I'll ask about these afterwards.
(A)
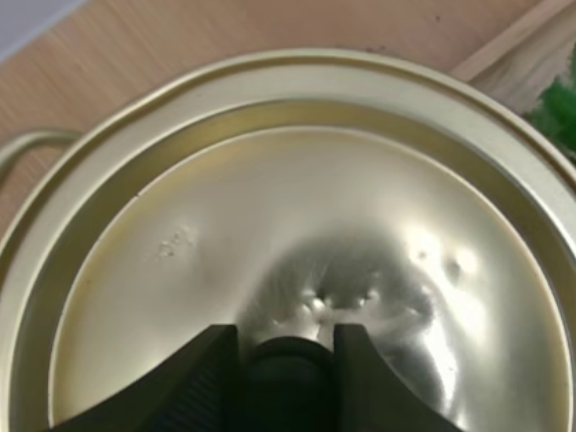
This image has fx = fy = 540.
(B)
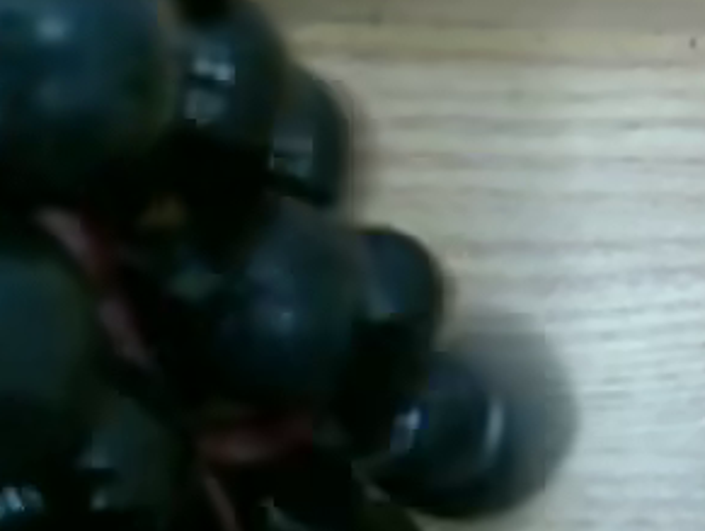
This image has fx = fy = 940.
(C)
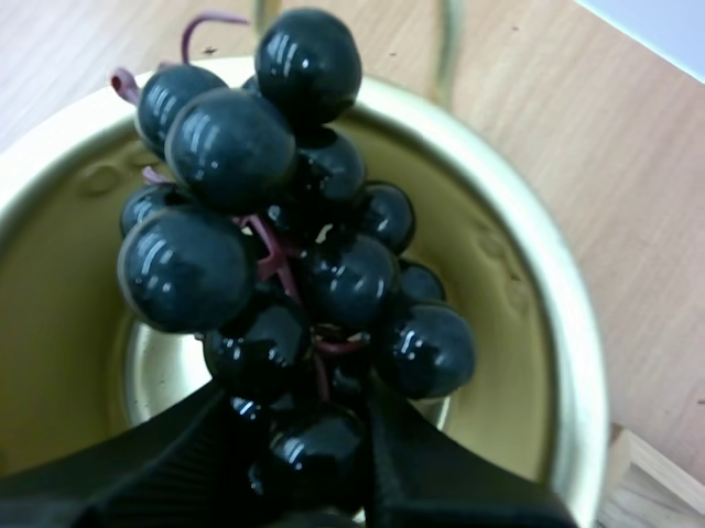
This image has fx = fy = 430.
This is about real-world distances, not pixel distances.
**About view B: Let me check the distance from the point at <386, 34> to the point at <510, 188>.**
2.7 centimeters

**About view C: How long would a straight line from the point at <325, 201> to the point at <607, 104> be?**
15.6 centimeters

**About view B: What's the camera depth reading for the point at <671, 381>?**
13.1 centimeters

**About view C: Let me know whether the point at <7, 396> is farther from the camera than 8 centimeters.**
Yes

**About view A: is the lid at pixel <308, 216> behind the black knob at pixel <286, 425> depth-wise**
Yes

